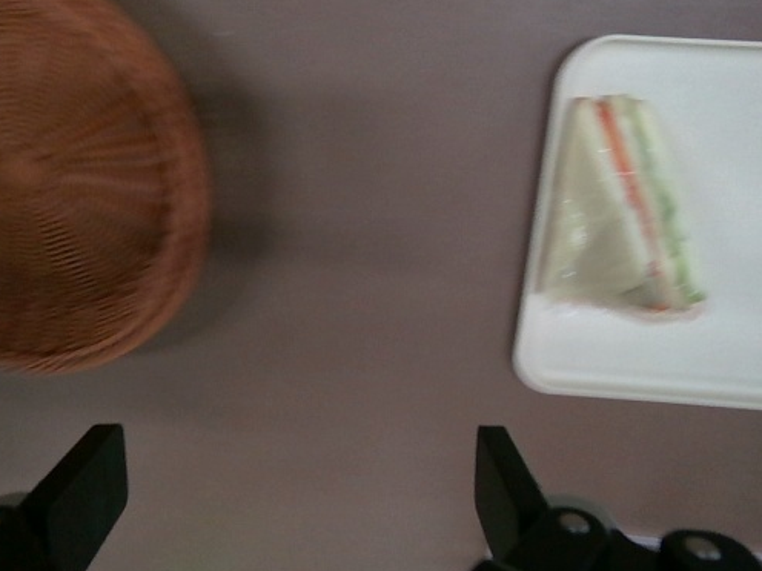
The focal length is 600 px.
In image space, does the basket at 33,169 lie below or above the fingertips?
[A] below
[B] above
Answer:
[B] above
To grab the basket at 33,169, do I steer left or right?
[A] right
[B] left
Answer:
[B] left
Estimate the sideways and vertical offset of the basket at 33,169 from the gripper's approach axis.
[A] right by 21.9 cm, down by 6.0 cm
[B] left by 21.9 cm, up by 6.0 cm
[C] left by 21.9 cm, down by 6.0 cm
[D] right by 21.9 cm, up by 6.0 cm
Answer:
[B] left by 21.9 cm, up by 6.0 cm
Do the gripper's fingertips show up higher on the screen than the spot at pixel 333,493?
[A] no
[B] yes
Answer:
[B] yes
